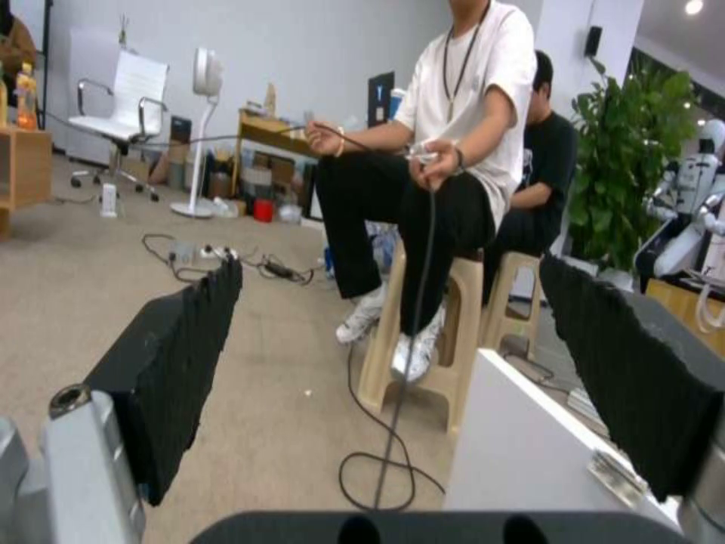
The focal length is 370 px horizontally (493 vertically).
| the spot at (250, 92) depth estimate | 430 centimetres |
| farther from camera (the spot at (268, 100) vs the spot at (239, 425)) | the spot at (268, 100) |
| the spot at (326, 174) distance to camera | 126 centimetres |
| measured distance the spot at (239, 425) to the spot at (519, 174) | 102 centimetres |
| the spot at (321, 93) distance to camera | 458 centimetres |
